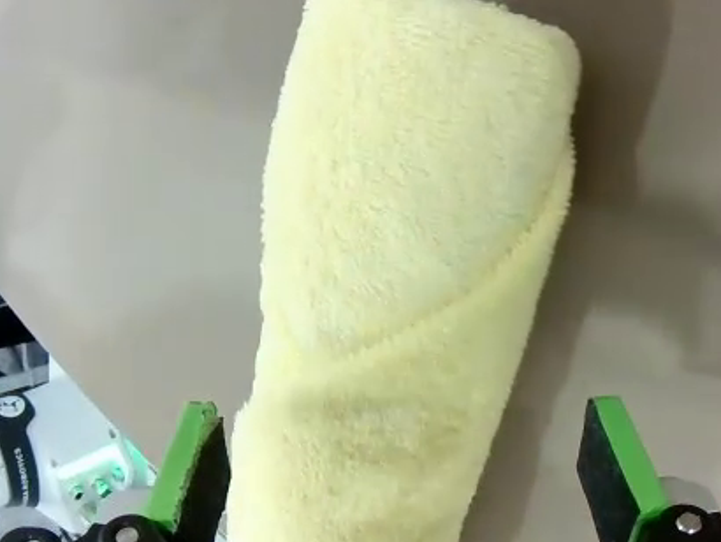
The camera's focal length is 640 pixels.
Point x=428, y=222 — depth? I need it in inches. 5.6 in
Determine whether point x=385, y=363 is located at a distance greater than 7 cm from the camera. yes
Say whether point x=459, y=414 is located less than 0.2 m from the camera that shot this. yes
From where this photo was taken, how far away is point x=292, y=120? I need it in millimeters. 148 mm
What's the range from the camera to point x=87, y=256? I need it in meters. 0.382 m
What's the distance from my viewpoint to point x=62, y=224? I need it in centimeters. 40.2 cm
